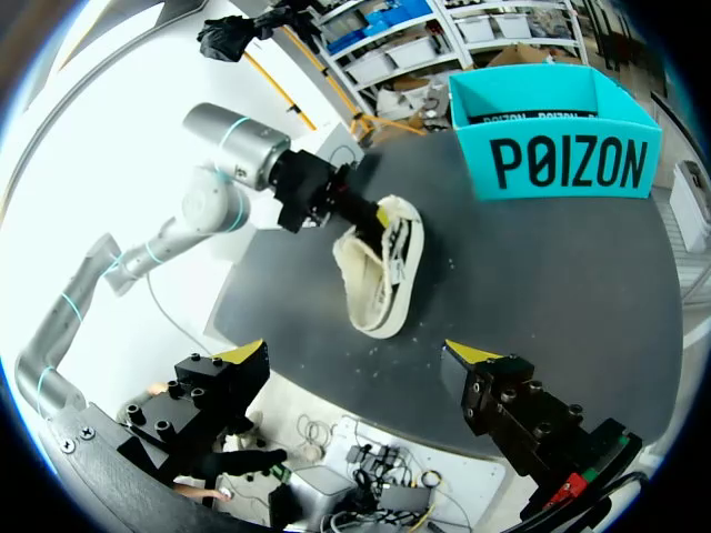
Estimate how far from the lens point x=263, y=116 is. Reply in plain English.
The image puts point x=263, y=116 at a depth of 1.63 m.
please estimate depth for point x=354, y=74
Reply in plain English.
The image puts point x=354, y=74 at a depth of 1.76 m.
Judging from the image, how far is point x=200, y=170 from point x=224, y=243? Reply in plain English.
The estimated distance from point x=224, y=243 to point x=200, y=170 is 1.44 m.
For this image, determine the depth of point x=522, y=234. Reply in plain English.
The image puts point x=522, y=234 at a depth of 0.30 m.
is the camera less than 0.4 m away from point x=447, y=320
Yes.
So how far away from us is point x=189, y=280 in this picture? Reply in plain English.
Relative to the camera, point x=189, y=280 sits at a depth of 1.32 m.
